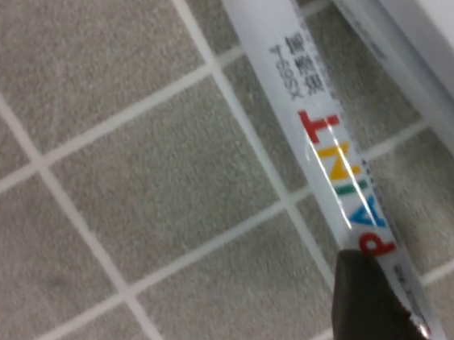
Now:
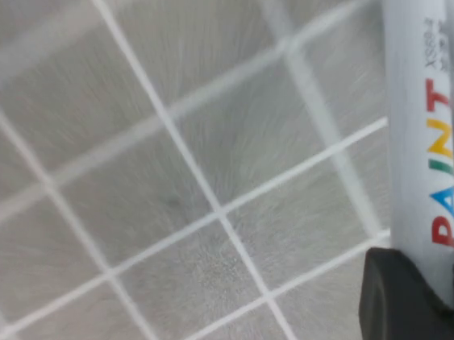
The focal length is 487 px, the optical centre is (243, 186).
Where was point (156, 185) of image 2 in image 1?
[28, 256]
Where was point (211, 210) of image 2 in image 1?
[115, 289]
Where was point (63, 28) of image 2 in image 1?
out of view
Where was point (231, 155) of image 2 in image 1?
[141, 211]
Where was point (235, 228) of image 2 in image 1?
[151, 312]
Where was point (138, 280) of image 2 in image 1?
out of view
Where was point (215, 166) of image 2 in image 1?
[117, 226]
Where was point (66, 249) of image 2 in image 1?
out of view
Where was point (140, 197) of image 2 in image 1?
[4, 274]
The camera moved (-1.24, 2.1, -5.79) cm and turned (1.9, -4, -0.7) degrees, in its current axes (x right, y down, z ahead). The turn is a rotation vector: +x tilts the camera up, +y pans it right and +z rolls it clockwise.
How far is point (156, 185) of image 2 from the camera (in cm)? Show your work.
Match in image 1: (28, 256)
Lens distortion: small
Without the rotation = (28, 256) rotated by (-1.9, 4, 0.7) degrees = (66, 268)
Parallax in x = 66 - 156 = -90 px
Pixels from centre = 66 - 243 = -177 px
Depth = (focal length * move right - pixels from centre * move ahead) / parallax = (487 * (-1.24) - (-177) * (-5.79)) / (-90) = (-603.88 - 1024.83) / (-90) = -1628.71 / (-90) = 18.1 cm
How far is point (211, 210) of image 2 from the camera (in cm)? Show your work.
Match in image 1: (115, 289)
Lens distortion: small
Without the rotation = (115, 289) rotated by (-1.9, 4, 0.7) degrees = (149, 303)
Parallax in y = 303 - 210 = 93 px
Pixels from centre = 303 - 186 = 117 px
Depth = (focal length * move down - pixels from centre * move ahead) / parallax = (487 * 2.1 - 117 * (-5.79)) / 93 = (1022.7 - (-677.43)) / 93 = 1700.13 / 93 = 18.3 cm
